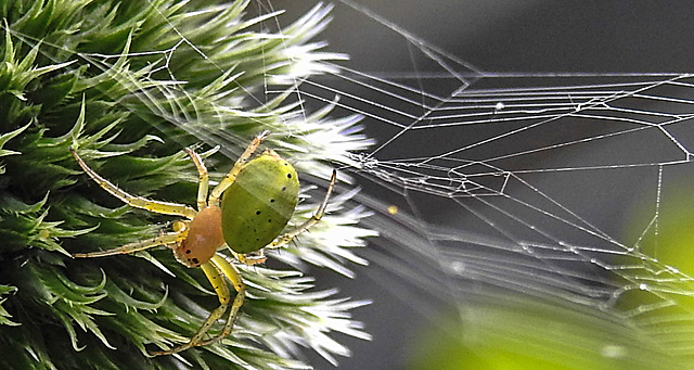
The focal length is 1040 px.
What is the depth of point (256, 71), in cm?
6.2
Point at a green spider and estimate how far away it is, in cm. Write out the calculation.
Position in the image: (225, 225)
Edge pixels: (73, 255), (333, 170)
Size in the image = sqrt((333 - 73)**2 + (255 - 170)**2) = 274 px
Real size ~ 1.3 cm
Distance from the camera = focal length * real size / size in the image = 1040 * 1.3 / 274 = 4.9 cm
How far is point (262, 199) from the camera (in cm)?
4.8
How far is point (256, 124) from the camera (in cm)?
5.5
